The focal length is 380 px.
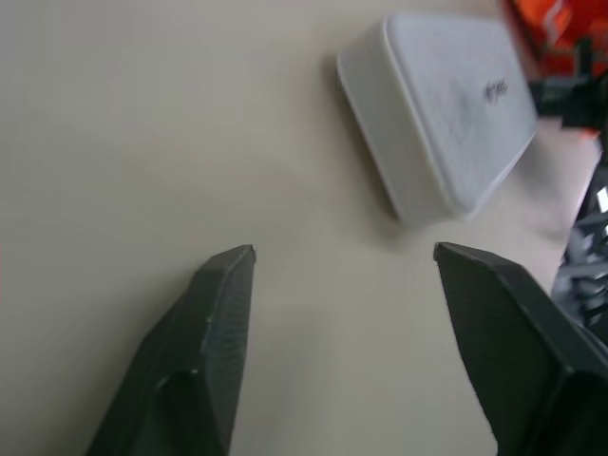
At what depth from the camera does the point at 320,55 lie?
0.16 m

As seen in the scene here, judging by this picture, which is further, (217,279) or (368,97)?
(368,97)

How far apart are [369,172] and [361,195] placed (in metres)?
0.01

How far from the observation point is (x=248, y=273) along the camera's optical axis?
0.285 ft

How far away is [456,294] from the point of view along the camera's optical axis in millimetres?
89

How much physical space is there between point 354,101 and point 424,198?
47 mm

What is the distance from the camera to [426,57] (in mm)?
142

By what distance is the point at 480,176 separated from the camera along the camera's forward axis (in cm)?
15.2

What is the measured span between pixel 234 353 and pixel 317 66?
0.405 ft

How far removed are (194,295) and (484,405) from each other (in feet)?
0.20

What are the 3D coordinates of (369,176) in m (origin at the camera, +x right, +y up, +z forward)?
(0.028, 0.023, 0.161)

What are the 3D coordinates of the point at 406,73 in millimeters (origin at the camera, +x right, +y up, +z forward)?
(36, 55, 131)

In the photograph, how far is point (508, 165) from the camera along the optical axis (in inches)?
7.02

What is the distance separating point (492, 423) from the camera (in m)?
0.07

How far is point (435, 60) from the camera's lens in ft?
0.48

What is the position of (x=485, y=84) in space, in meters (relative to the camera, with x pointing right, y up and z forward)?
(0.089, 0.072, 0.182)

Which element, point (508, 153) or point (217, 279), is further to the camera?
point (508, 153)

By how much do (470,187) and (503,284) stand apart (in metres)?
0.08

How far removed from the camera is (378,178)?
165 millimetres

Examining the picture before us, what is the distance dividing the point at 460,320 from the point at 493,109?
13.6 centimetres

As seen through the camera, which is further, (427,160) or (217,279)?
(427,160)
